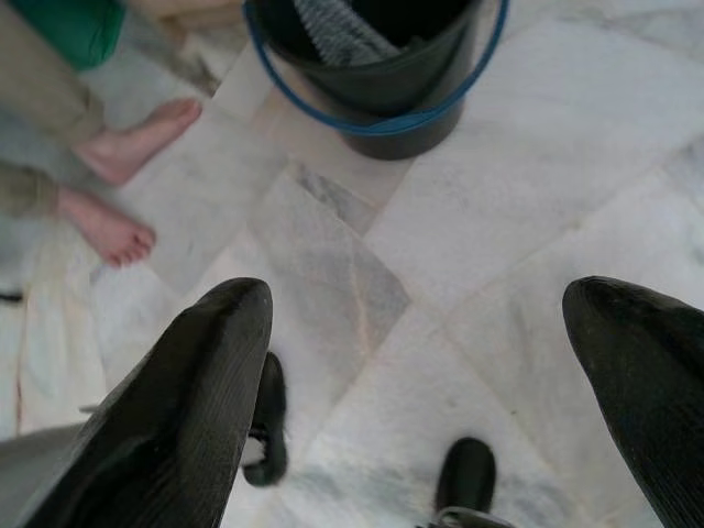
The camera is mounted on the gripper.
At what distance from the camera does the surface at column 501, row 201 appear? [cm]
67.8 centimeters

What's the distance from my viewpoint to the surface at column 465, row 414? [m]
0.626 meters

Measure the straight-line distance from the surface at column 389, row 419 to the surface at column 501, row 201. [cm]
36.4 centimeters

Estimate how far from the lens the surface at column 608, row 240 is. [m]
0.638 meters

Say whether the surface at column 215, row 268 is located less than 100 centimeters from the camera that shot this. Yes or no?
yes

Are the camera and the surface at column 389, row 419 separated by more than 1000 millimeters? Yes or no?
no

